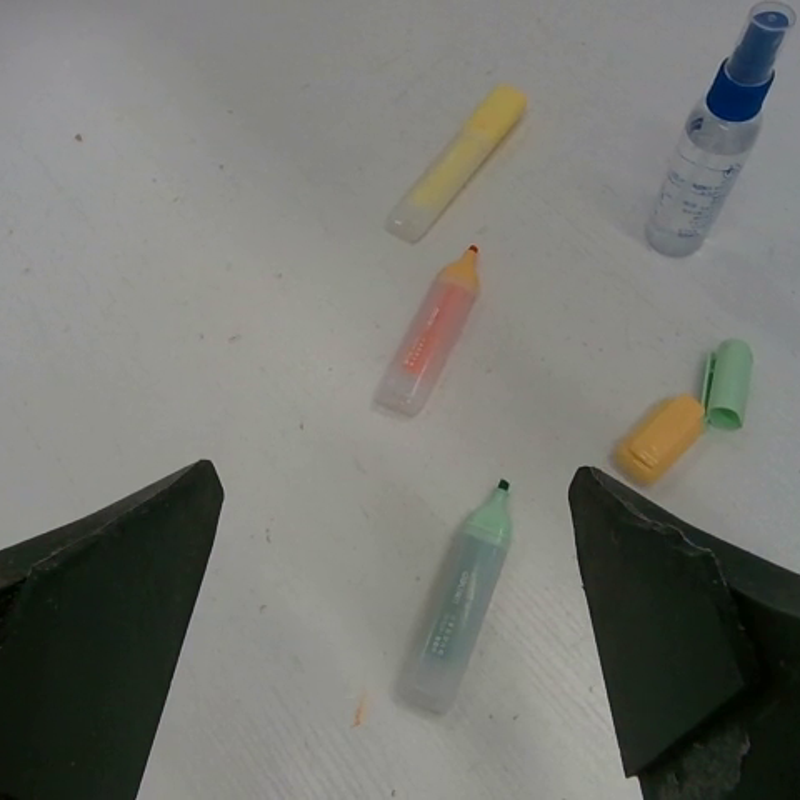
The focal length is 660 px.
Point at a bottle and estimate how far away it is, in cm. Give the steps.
Location: (722, 129)
Edge pixels: (692, 113), (754, 144)
Apparent size = √((754 − 692)² + (144 − 113)²) = 69 px
Actual size ≈ 3.1 cm
Distance = focal length × actual size ÷ apparent size = 660 × 3.1 ÷ 69 = 29.7 cm
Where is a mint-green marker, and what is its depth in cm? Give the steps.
Location: (432, 675)
Edge pixels: (421, 707), (505, 482)
Apparent size = √((505 − 421)² + (707 − 482)²) = 240 px
Actual size ≈ 10.4 cm
Distance = focal length × actual size ÷ apparent size = 660 × 10.4 ÷ 240 = 28.6 cm
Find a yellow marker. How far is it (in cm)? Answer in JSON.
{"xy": [499, 112], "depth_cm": 38.6}
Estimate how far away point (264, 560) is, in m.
0.305
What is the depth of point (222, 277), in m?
0.371
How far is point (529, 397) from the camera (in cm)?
32.9
